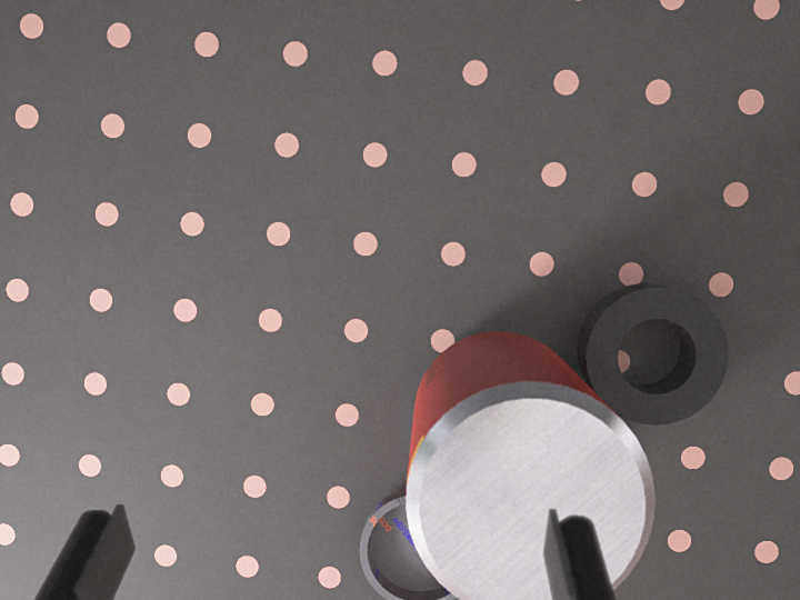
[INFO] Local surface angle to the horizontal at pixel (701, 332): 0°
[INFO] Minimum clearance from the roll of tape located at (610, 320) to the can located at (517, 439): 4 millimetres
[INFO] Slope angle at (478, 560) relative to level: 0°
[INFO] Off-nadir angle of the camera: 6°
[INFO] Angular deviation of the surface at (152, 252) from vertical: 90°
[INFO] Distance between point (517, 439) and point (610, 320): 106 millimetres
